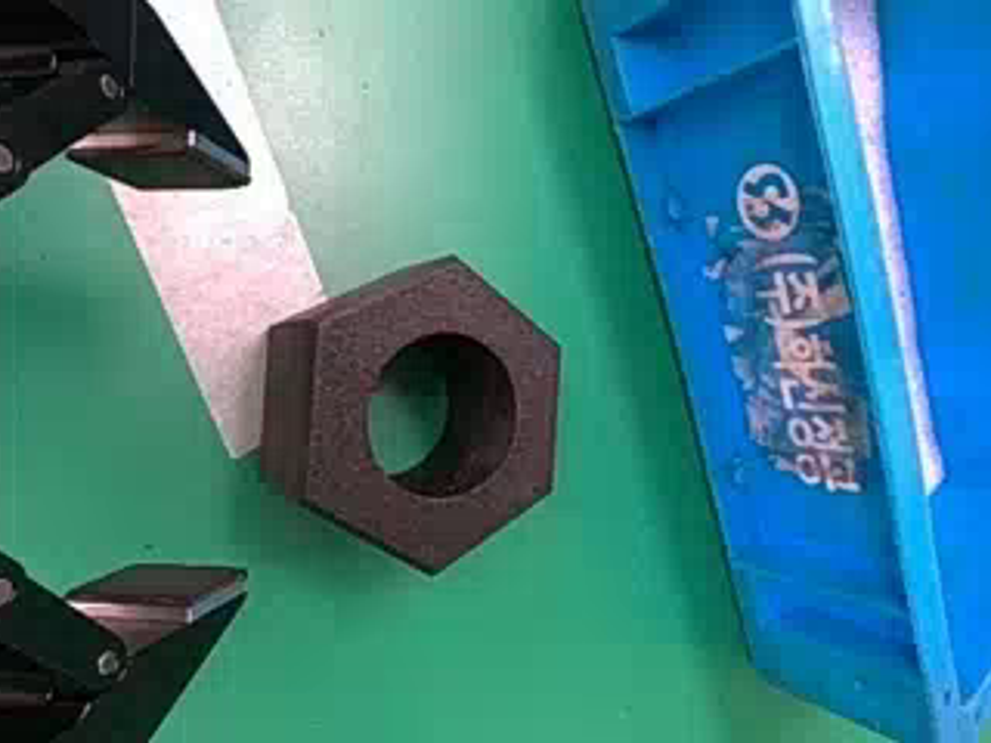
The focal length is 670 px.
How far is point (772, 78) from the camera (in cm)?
24.1
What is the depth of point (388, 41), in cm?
24.1
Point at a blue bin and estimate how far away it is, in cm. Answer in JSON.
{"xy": [853, 143], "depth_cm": 22.7}
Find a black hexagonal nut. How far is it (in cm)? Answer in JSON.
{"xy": [432, 509], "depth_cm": 20.1}
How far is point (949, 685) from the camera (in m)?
0.28
